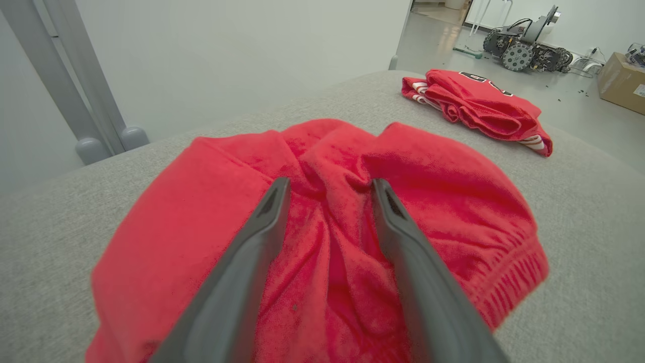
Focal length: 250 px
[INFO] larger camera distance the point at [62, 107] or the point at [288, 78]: point at [288, 78]
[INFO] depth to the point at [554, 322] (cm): 14.3
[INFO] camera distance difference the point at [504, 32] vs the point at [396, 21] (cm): 133.5
